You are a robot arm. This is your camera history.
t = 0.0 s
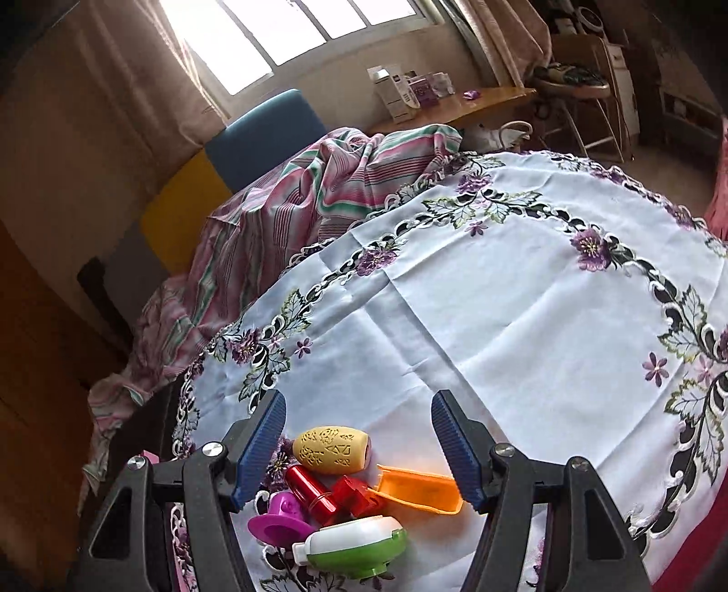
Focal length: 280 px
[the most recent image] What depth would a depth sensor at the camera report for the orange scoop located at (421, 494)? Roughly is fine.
6 in
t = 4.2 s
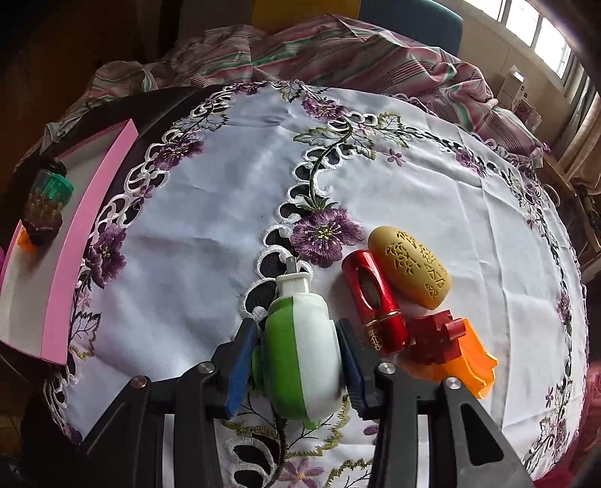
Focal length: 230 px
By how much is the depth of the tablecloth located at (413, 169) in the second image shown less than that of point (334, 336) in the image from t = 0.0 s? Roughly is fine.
4 in
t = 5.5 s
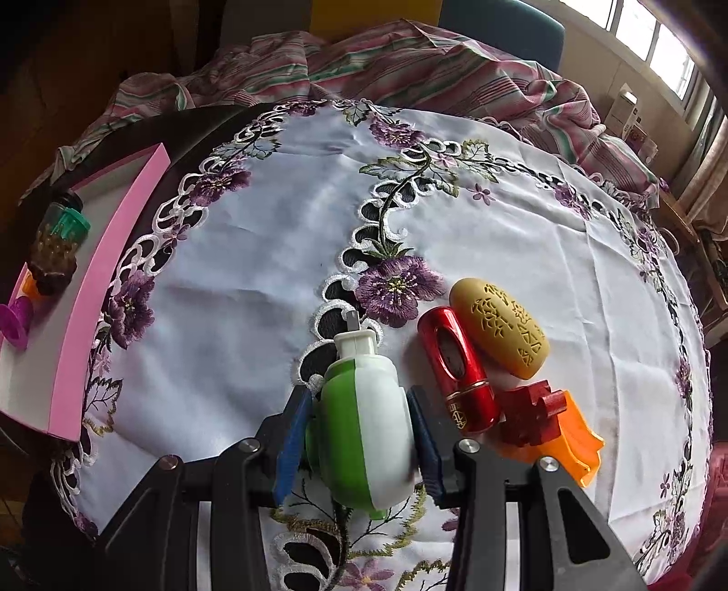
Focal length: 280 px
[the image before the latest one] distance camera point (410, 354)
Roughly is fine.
5 in
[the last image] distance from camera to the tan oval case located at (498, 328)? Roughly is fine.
6 in
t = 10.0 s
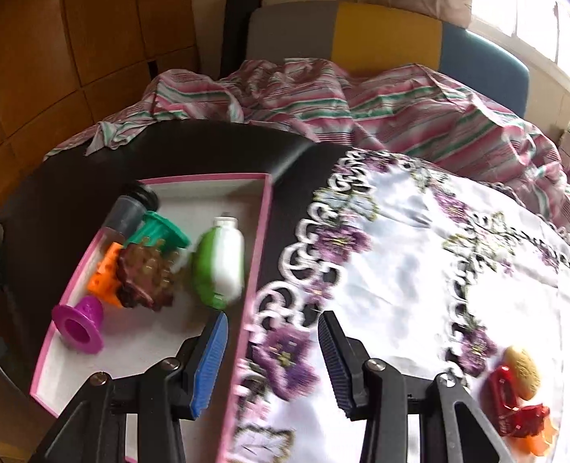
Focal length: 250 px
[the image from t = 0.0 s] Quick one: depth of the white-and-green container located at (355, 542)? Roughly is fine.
5 in
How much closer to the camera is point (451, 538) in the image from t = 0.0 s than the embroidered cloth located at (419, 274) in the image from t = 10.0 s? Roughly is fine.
4 in
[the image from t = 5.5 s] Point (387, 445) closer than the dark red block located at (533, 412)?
yes
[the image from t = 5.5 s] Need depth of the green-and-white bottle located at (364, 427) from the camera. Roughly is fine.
4 in
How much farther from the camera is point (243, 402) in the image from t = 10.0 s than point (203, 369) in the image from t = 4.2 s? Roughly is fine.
3 in
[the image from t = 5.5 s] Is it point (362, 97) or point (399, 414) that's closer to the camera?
point (399, 414)
